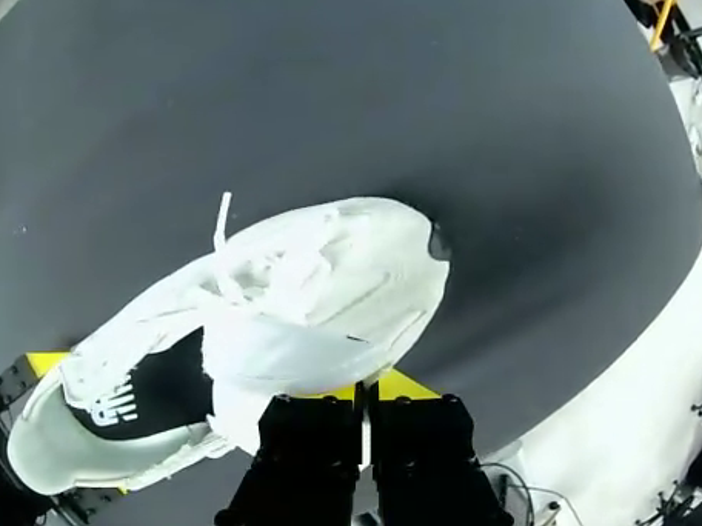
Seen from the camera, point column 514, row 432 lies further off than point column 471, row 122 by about 3.2 cm.
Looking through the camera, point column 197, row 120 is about 17.8 cm away.
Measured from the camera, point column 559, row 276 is 20.8 cm away.
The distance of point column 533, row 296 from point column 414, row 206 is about 11.0 cm.
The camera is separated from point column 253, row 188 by 18.6 cm.
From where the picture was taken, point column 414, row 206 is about 19.4 cm away.
